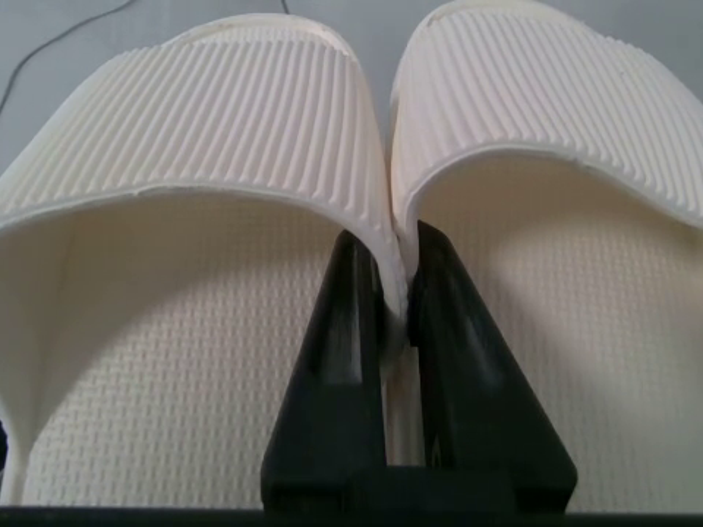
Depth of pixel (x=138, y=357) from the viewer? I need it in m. 0.151
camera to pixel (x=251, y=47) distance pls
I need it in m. 0.171
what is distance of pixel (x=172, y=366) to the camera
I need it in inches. 5.7
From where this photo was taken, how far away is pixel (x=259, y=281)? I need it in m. 0.165
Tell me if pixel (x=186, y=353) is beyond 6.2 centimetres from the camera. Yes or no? Yes
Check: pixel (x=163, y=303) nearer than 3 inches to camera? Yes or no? No
